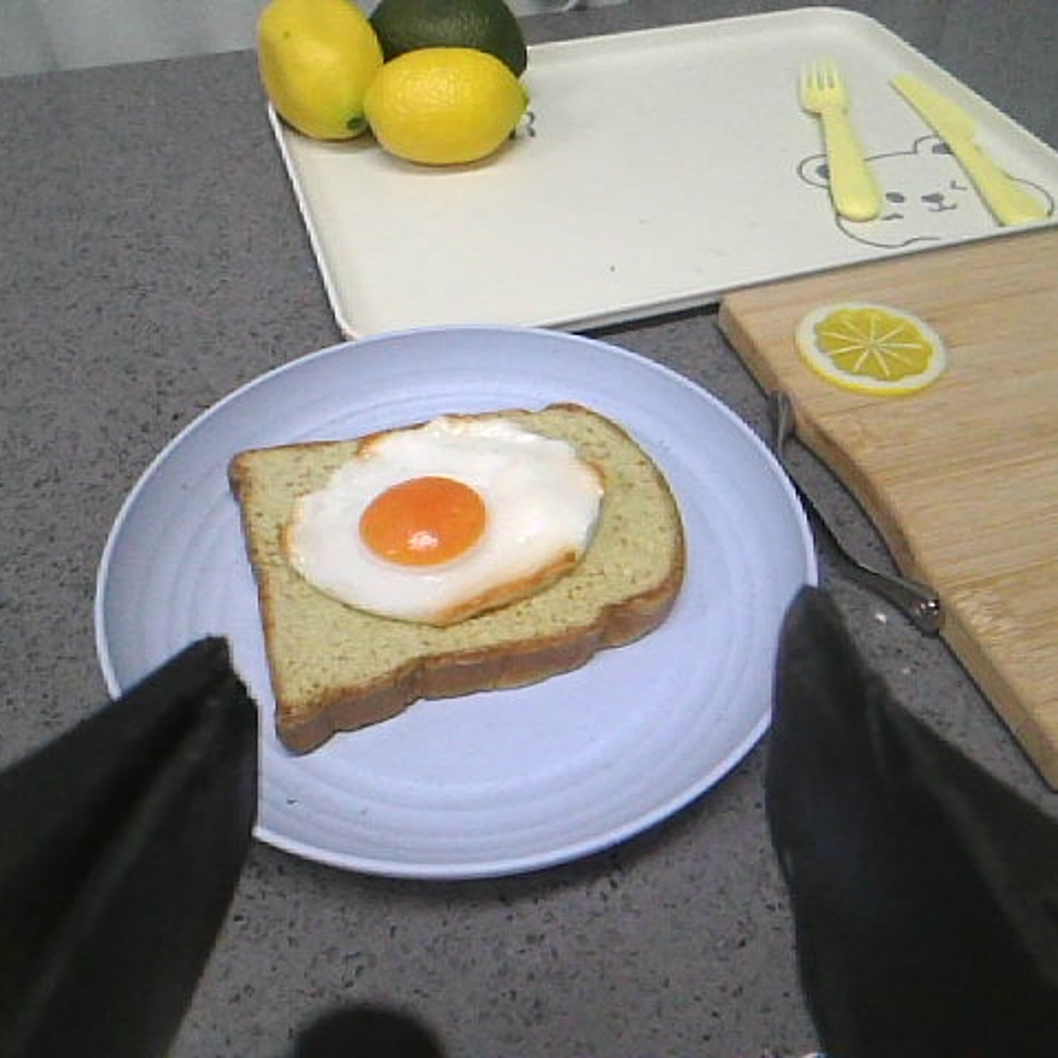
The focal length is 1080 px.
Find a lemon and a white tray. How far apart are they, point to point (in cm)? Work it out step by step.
Lemon: at (320, 49), depth ≈ 55.1 cm
White tray: at (662, 188), depth ≈ 55.7 cm
Difference across the image ≈ 18.7 cm
Depth difference = 55.7 − 55.1 = 0.6 cm
Distance = √(difference across the image² + depth difference²) = √(18.7² + 0.6²) = 18.7 cm
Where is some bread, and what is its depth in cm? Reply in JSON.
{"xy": [349, 666], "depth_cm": 32.0}
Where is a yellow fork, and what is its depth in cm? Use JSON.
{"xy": [821, 82], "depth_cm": 62.5}
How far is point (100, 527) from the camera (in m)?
0.39
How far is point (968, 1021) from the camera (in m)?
0.08
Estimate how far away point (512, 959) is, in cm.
28.4
